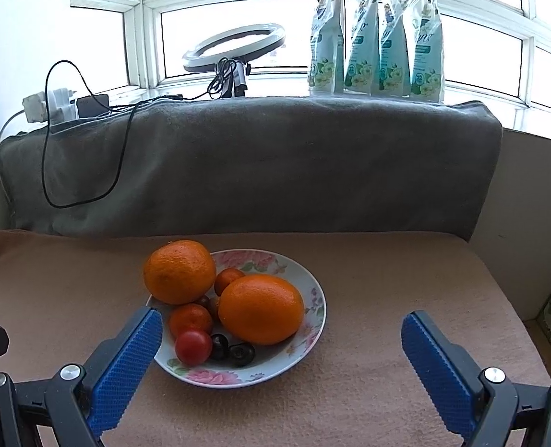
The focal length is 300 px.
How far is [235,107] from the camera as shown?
321mm

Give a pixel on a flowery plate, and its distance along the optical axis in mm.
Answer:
[310, 309], 274 mm

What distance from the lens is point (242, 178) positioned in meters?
0.35

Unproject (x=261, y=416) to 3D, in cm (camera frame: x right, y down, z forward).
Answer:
(-1.1, 15.5, 20.1)

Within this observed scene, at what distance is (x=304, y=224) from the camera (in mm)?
394

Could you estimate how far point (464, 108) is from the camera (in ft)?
1.05

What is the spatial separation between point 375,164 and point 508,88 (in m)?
1.19

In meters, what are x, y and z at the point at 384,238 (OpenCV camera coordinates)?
(0.149, 0.021, 0.385)

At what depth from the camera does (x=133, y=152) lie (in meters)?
0.34

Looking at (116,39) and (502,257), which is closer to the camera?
(502,257)

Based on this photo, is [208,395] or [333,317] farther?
[333,317]

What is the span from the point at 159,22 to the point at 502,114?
146.0 cm

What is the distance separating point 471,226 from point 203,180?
15.28 inches

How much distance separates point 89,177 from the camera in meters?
0.36

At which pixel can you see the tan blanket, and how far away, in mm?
(326, 429), 187 mm

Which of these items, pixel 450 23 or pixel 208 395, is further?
pixel 450 23

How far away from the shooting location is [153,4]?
0.81m

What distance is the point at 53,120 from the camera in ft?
1.12

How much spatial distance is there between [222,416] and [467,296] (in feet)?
0.96

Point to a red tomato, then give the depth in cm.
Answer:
(193,347), 22.1 cm
